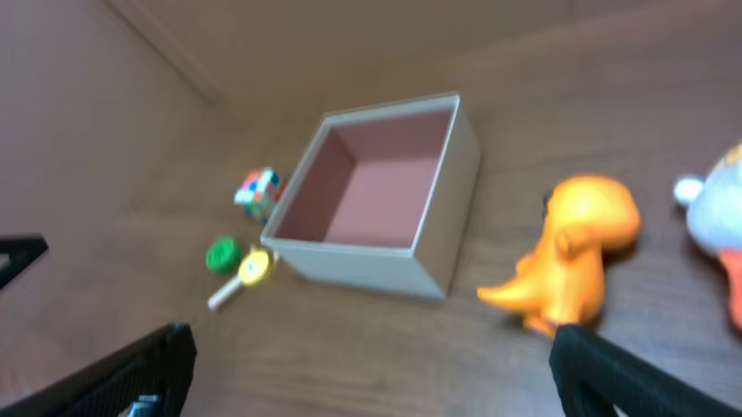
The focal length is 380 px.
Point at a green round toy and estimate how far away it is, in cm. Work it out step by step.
Pixel: (225, 254)
Endpoints: (209, 269), (236, 242)
Span in the image = √((236 - 209)² + (269 - 242)²) = 38 px
True span ≈ 5.5 cm
Depth = focal length · true span / span in the image = 380 · 5.5 / 38 = 55.0 cm
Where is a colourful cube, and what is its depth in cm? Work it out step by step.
Pixel: (259, 192)
Endpoints: (248, 214), (271, 168)
Span in the image = √((271 - 248)² + (214 - 168)²) = 51 px
True span ≈ 7.9 cm
Depth = focal length · true span / span in the image = 380 · 7.9 / 51 = 58.9 cm
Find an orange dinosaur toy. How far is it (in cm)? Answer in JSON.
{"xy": [554, 290], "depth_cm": 27.6}
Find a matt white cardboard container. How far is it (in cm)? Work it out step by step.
Pixel: (364, 227)
Endpoints: (298, 166), (468, 207)
Span in the image = √((468 - 298)² + (207 - 166)²) = 175 px
True span ≈ 21.0 cm
Depth = focal length · true span / span in the image = 380 · 21.0 / 175 = 45.6 cm
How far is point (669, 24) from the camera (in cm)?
44.5
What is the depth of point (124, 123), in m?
0.91
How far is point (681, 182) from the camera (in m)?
0.31
